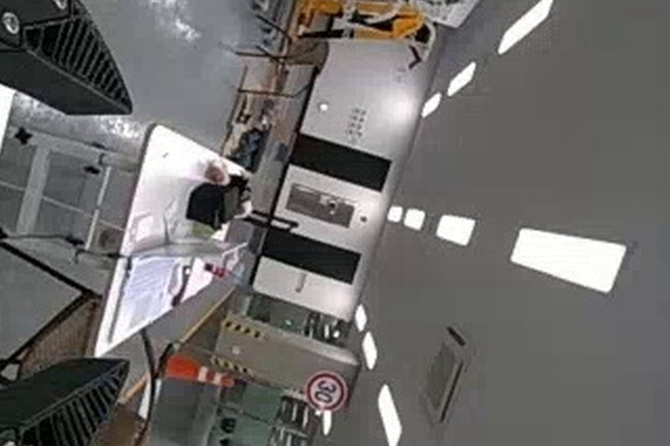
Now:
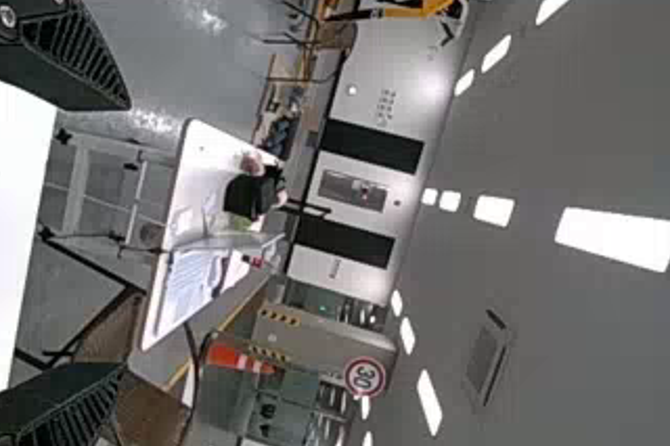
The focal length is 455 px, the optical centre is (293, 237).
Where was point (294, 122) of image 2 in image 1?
[264, 134]
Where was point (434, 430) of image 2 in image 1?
[393, 445]
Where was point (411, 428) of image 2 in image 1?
[371, 443]
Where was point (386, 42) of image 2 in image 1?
[357, 62]
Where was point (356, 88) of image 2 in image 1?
[328, 105]
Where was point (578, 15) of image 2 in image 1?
[537, 48]
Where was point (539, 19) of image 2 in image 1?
[501, 49]
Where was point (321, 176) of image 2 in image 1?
[289, 190]
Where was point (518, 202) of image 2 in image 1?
[478, 222]
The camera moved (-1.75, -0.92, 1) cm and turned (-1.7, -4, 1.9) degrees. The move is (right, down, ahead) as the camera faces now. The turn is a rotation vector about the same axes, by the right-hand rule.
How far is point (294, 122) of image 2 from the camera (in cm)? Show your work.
In image 1: (264, 134)
Lens distortion: small
Without the rotation = (264, 134) rotated by (1.7, 4, -1.9) degrees = (292, 120)
Disparity in x = 292 − 294 = -2 px, too small to triangulate
Estimated depth ≈ 571.2 cm
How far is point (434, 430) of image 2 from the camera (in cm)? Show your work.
In image 1: (393, 445)
Lens distortion: small
Without the rotation = (393, 445) rotated by (1.7, 4, -1.9) degrees = (432, 429)
Disparity in x = 432 − 434 = -2 px, too small to triangulate
Estimated depth ≈ 493.2 cm
